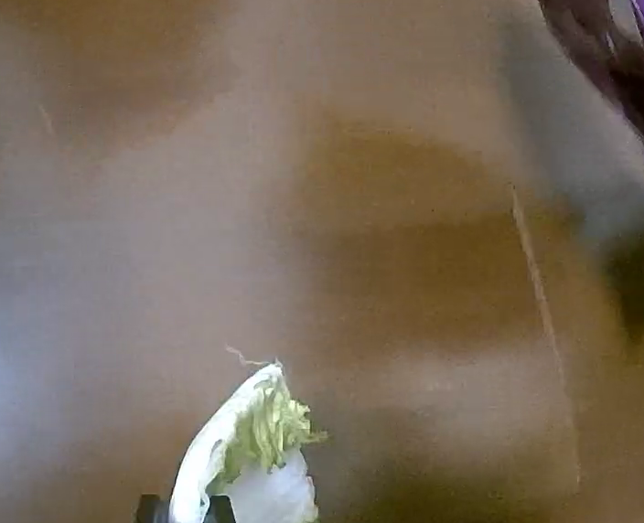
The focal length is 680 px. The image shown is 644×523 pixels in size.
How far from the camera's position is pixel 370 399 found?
0.271 meters

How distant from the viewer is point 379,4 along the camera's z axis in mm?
323

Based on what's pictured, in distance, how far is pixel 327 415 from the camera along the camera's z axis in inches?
10.39

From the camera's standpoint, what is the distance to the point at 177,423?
245 millimetres

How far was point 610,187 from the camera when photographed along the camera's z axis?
34.1 cm

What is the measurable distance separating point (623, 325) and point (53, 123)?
280 mm

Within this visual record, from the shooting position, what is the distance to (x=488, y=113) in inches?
12.81

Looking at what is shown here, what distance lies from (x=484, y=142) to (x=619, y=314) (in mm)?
108

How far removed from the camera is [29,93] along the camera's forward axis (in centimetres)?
25.8

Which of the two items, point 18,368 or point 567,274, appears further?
point 567,274

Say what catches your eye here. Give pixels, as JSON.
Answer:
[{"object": "pale lettuce scrap", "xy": [263, 443]}]

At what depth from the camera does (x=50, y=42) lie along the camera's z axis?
26.6 cm

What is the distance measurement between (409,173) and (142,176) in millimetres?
116

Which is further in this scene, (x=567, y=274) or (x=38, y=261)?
(x=567, y=274)

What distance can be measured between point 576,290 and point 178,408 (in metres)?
0.195

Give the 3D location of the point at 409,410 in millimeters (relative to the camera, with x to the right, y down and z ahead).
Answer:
(37, 59, 275)

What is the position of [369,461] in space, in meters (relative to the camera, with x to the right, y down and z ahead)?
(0.020, 0.078, 0.264)
